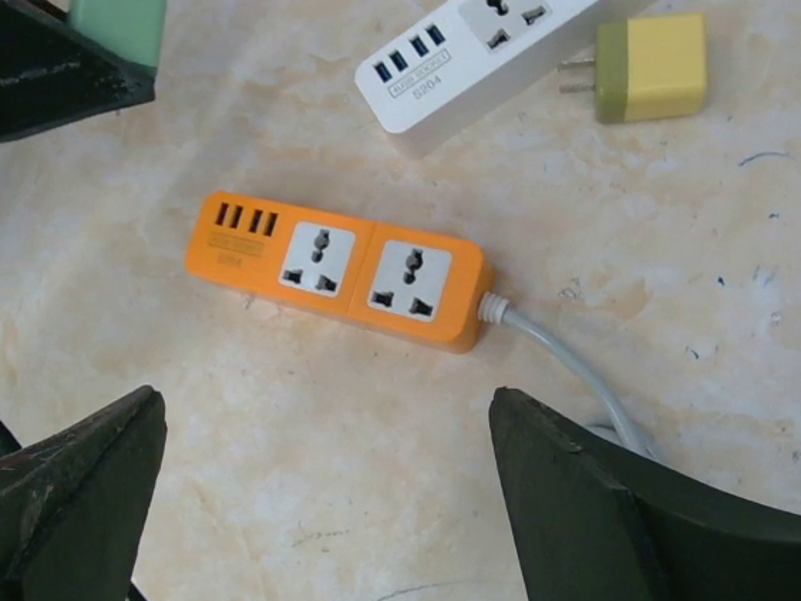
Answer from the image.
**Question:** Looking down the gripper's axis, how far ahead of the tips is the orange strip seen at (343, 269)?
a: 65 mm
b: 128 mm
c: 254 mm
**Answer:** b

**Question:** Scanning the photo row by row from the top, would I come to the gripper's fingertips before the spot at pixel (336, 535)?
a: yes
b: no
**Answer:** a

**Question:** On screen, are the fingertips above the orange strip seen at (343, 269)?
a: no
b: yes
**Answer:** a

